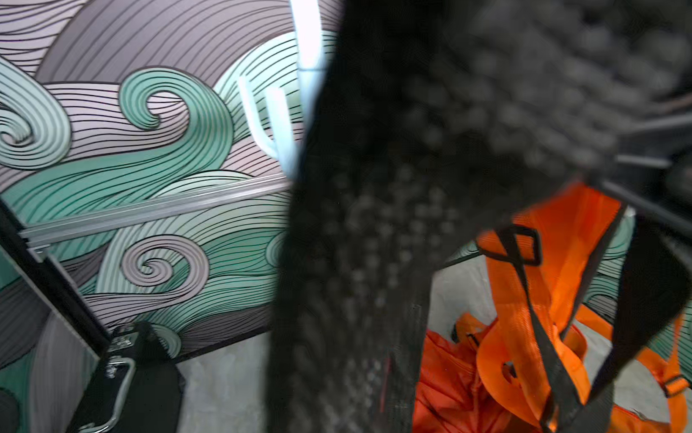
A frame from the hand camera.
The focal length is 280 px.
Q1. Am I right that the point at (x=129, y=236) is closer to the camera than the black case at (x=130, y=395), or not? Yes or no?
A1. no

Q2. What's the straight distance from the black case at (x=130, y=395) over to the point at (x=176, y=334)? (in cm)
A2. That's roughly 29.6 cm.

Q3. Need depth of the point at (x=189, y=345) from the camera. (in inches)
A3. Around 29.8 in.

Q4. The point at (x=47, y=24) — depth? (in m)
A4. Estimated at 0.433 m.

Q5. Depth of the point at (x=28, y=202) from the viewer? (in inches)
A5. I'd say 20.2 in.

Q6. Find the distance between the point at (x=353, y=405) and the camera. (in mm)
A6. Roughly 55 mm.

